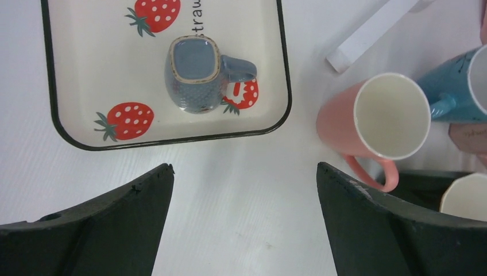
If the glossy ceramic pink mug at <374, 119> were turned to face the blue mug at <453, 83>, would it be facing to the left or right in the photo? Right
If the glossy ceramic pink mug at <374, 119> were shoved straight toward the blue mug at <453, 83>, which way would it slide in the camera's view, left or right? Right
